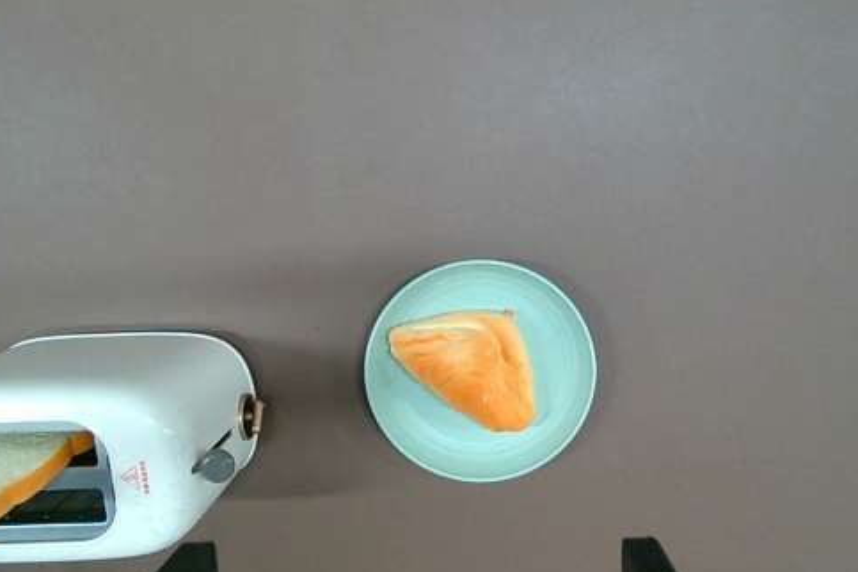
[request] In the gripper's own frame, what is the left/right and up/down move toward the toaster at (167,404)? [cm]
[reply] left by 20.1 / down by 5.9
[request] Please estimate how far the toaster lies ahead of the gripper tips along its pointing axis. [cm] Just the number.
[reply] 31.2
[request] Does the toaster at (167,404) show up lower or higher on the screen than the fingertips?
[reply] higher
